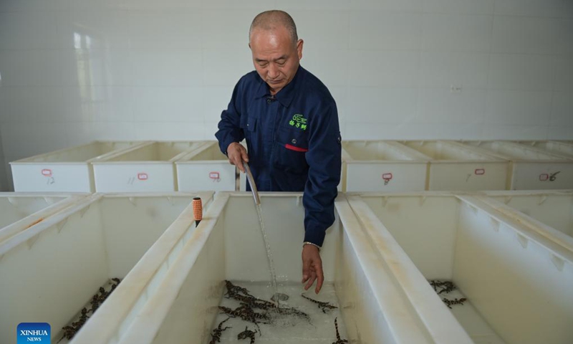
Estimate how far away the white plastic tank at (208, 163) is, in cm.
189.5
